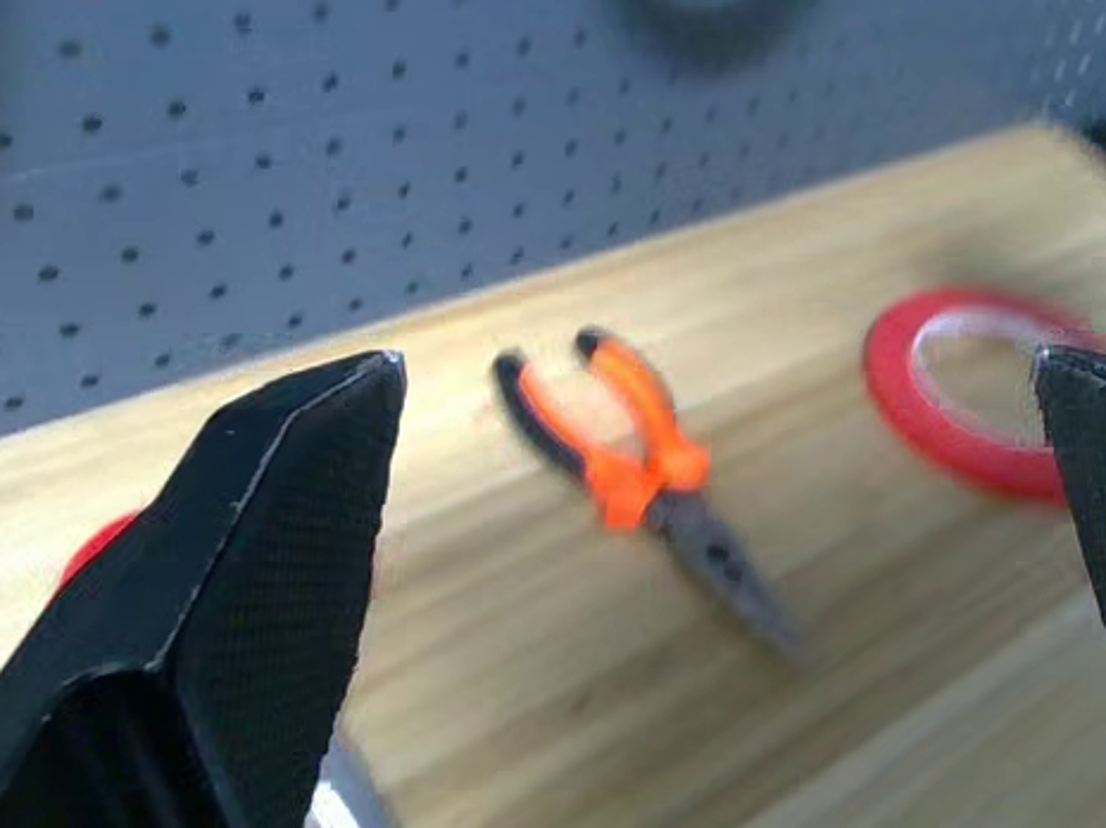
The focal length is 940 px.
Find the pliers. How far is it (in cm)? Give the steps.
Position in the image: (660, 491)
Endpoints: (623, 530), (708, 453)
Size in the image = sqrt((708 - 623)^2 + (530 - 453)^2) = 115 px
Real size: about 4.0 cm
Distance from the camera = focal length * real size / size in the image = 940 * 4.0 / 115 = 32.7 cm
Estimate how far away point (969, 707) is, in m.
0.287
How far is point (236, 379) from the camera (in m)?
0.359
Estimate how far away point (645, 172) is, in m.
0.420
